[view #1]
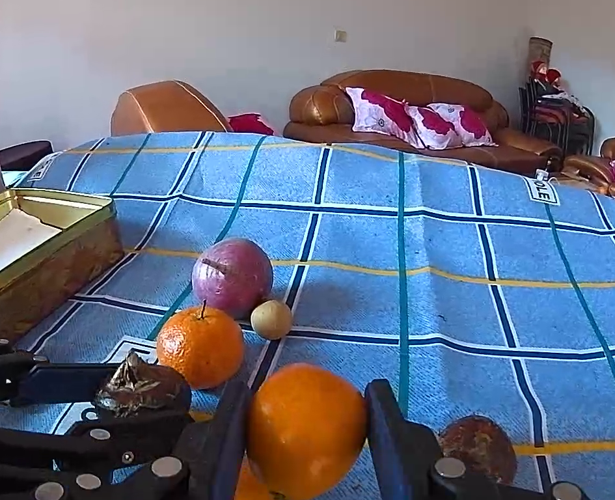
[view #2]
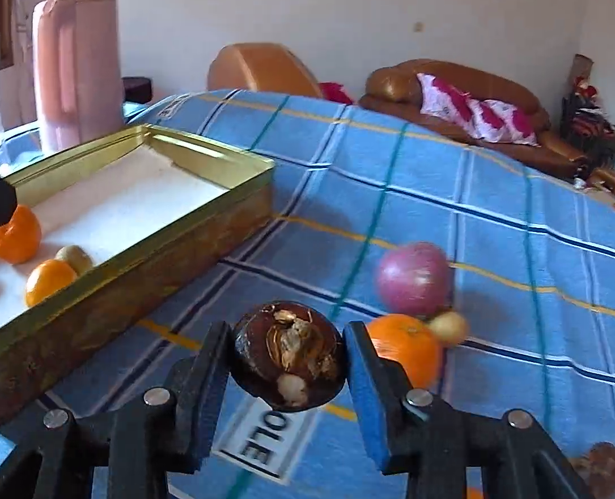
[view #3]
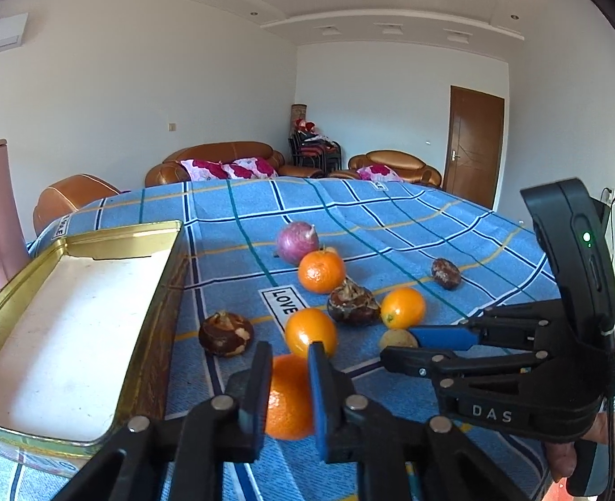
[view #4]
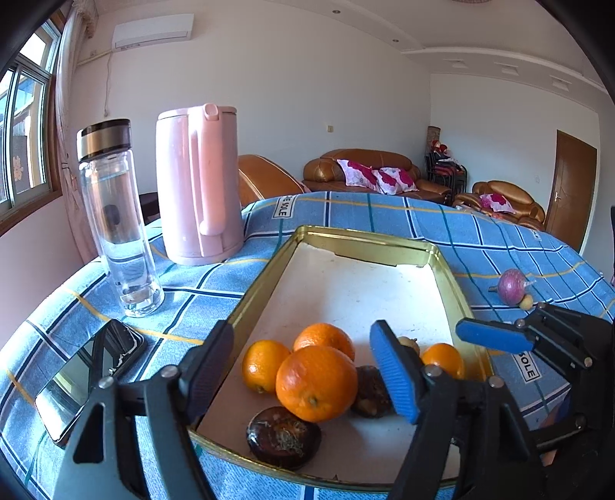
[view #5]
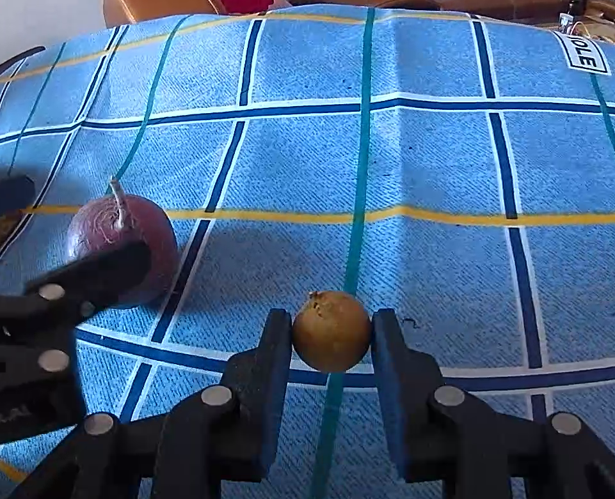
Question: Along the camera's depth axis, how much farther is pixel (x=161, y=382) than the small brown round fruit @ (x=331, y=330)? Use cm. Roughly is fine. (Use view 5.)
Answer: roughly 3 cm

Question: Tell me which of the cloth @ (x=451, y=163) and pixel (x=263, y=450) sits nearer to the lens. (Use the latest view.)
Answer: pixel (x=263, y=450)

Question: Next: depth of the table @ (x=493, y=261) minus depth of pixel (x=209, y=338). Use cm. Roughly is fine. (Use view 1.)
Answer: roughly 12 cm

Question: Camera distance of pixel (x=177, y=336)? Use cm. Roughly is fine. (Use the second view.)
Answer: roughly 19 cm

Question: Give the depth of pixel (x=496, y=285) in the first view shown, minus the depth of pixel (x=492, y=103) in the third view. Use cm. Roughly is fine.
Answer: -272 cm

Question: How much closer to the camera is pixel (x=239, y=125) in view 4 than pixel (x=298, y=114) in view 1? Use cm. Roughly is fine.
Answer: 55 cm

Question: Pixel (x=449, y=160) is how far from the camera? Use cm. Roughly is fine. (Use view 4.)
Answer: roughly 306 cm

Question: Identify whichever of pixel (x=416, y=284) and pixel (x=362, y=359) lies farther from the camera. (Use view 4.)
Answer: pixel (x=416, y=284)

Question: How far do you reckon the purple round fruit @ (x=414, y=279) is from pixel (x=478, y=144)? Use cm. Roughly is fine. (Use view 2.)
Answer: roughly 224 cm

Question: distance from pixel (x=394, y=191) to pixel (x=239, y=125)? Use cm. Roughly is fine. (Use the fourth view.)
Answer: roughly 181 cm

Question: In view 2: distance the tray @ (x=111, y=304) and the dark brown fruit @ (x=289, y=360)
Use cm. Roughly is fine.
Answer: roughly 12 cm

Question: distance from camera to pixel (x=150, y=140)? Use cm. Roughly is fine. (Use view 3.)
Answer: roughly 227 cm

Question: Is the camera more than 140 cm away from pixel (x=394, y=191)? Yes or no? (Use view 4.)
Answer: yes

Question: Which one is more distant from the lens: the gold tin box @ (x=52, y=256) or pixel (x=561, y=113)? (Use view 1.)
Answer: pixel (x=561, y=113)

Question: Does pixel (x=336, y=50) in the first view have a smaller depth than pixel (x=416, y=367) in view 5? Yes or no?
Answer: no

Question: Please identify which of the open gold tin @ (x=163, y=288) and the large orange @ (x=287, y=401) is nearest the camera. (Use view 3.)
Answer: the large orange

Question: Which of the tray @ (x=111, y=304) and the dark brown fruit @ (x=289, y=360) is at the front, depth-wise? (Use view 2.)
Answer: the dark brown fruit

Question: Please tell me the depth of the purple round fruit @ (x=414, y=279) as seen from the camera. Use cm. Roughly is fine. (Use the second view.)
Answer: roughly 20 cm

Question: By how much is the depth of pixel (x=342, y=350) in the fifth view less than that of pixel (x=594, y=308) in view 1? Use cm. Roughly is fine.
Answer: 14 cm

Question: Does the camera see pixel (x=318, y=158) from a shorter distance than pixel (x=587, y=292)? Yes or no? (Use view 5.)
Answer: no

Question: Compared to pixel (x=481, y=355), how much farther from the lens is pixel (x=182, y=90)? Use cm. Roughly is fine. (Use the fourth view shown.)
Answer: roughly 142 cm

